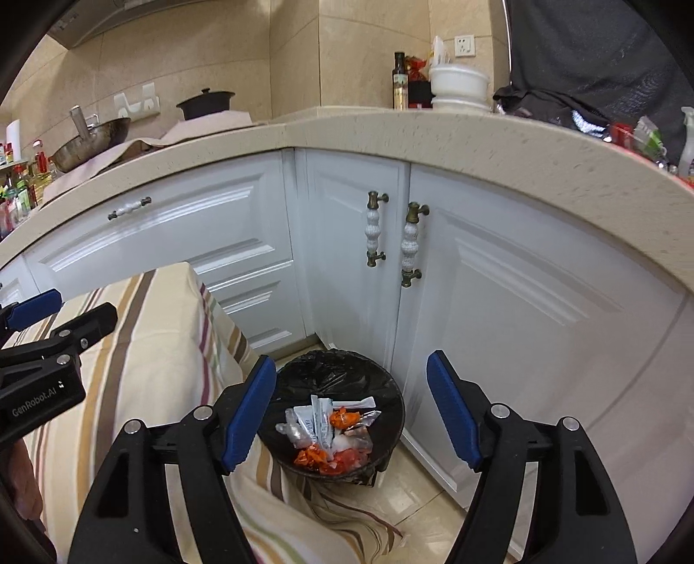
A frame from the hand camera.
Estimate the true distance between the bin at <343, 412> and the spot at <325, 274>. approximately 333 millimeters
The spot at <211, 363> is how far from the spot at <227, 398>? approximately 286 millimeters
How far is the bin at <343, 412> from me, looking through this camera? approximately 481 millimeters
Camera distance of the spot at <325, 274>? approximately 661 millimeters
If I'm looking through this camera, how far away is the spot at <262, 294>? approximately 748 millimeters
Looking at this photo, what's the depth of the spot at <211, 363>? approximately 318 millimeters
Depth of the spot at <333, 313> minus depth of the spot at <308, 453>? approximately 306 millimeters
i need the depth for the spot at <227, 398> approximately 80 millimeters
